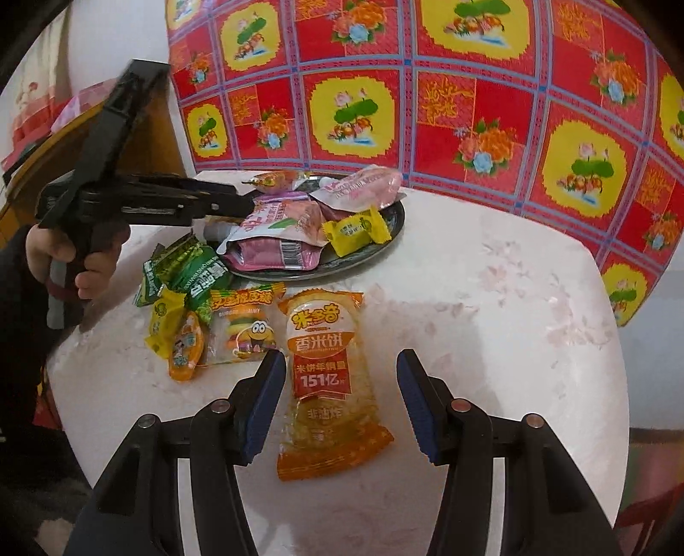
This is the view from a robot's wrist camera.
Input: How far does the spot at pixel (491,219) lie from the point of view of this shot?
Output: 23.3 centimeters or so.
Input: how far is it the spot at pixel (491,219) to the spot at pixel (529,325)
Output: Just about 13.7 centimeters.
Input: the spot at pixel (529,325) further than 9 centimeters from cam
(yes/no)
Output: Yes
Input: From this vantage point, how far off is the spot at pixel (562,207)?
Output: Around 22.2 centimeters.
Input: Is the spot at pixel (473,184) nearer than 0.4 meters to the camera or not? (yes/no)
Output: Yes
